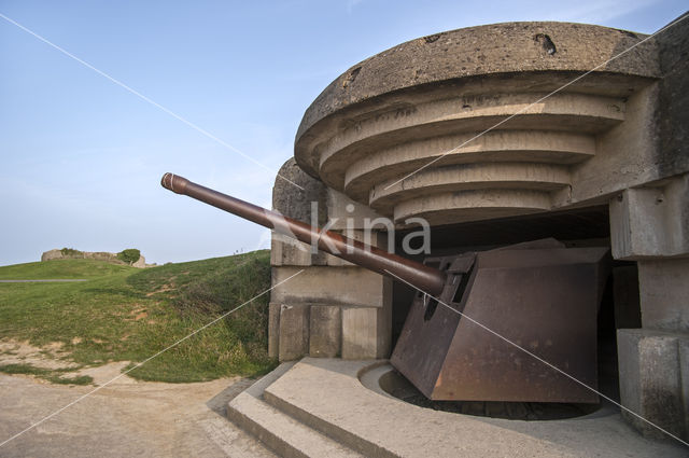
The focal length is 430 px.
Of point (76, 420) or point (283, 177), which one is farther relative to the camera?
point (283, 177)

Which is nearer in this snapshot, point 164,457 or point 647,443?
point 647,443

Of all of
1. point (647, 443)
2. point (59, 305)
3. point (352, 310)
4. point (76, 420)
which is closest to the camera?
point (647, 443)

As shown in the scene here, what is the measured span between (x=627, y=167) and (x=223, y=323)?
4802 mm

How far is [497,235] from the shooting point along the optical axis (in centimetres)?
552

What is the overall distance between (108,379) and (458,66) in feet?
14.2

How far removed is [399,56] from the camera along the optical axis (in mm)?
2992

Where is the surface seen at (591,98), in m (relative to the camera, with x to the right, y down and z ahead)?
(1.62, -0.85, 2.81)

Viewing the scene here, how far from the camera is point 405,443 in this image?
7.30 feet

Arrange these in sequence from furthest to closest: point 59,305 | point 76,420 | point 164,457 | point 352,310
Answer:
point 59,305 → point 352,310 → point 76,420 → point 164,457

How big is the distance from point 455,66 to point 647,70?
116cm

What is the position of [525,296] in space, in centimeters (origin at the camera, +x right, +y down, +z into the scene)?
(129, 48, 305)

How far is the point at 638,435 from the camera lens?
2.34m

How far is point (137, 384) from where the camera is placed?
425 centimetres

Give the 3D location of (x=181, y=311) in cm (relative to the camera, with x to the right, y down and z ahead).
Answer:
(-232, 118, 611)

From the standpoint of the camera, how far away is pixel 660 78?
266 cm

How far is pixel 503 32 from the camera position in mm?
2744

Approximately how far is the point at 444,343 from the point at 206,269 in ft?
20.1

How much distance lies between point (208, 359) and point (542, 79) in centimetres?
447

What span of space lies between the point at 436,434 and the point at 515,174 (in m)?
1.94

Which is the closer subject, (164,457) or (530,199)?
(164,457)

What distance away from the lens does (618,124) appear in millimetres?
2918

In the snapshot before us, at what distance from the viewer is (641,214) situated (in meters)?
2.72
